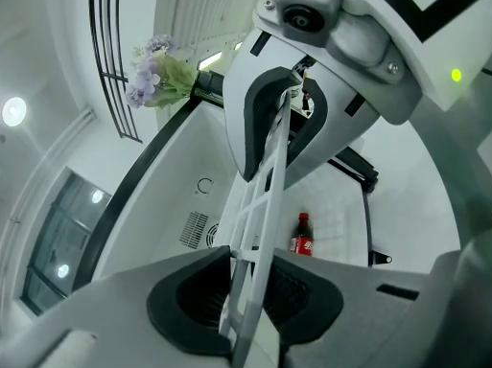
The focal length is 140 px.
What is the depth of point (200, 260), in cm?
7.9
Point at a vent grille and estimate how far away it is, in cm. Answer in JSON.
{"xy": [190, 239], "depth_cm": 32.8}
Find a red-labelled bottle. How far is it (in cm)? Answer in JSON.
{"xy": [300, 243], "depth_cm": 35.9}
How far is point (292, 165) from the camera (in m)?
0.099
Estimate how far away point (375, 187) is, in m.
0.307
